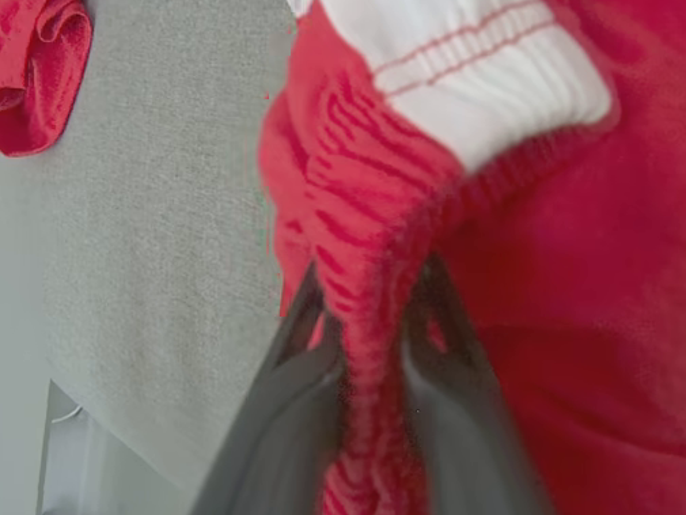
* **distance from camera to the spot at pixel (143, 152) (m):** 0.323
* **depth of the spot at pixel (175, 93) (m):** 0.296
* **depth at the spot at pixel (237, 245) (m):** 0.268
* **d(the spot at pixel (143, 152), the spot at pixel (241, 336)) (m):** 0.110
